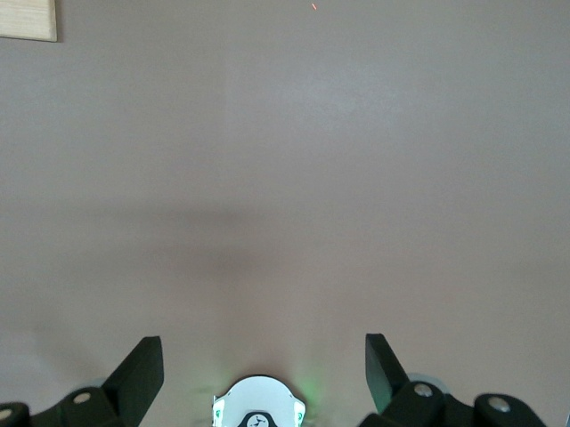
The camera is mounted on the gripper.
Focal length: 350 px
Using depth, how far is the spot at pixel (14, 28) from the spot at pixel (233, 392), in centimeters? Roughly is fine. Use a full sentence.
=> Measured in 3D, the distance from the spot at pixel (14, 28) to the spot at pixel (233, 392) is 74 centimeters.
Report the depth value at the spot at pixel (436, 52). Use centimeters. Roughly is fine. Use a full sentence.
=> In this image, the depth of the spot at pixel (436, 52) is roughly 58 centimeters.
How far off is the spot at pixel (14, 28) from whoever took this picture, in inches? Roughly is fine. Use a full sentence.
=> The range from the camera to the spot at pixel (14, 28) is 21 inches.
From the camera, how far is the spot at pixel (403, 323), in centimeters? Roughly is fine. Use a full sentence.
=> From the viewpoint of this photo, the spot at pixel (403, 323) is 69 centimeters away.
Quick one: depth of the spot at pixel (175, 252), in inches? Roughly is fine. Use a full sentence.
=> The estimated depth of the spot at pixel (175, 252) from the camera is 25 inches.
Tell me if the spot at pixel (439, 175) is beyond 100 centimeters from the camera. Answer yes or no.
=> No
